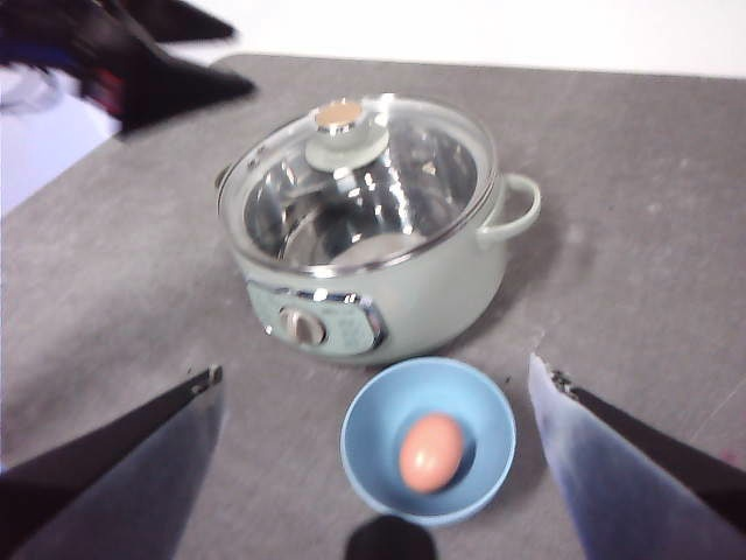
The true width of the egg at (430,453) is 4.4 centimeters.
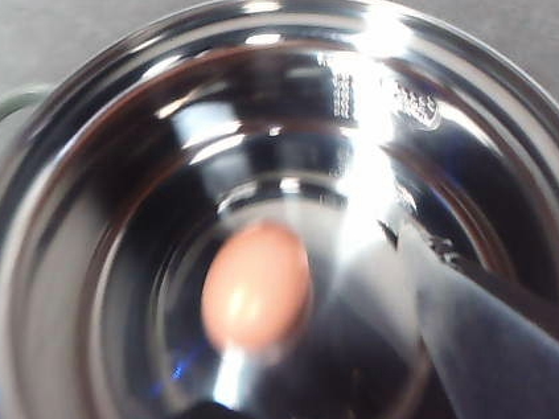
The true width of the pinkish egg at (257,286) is 4.6 centimeters.
